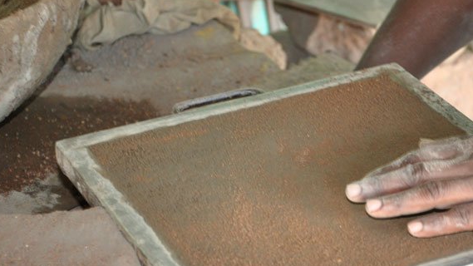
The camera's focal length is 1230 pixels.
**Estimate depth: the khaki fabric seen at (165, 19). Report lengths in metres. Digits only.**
1.68

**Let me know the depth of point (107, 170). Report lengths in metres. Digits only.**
1.11

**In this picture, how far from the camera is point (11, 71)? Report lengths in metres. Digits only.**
1.22

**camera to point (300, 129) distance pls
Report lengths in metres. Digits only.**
1.19

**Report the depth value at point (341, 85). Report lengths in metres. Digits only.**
1.27

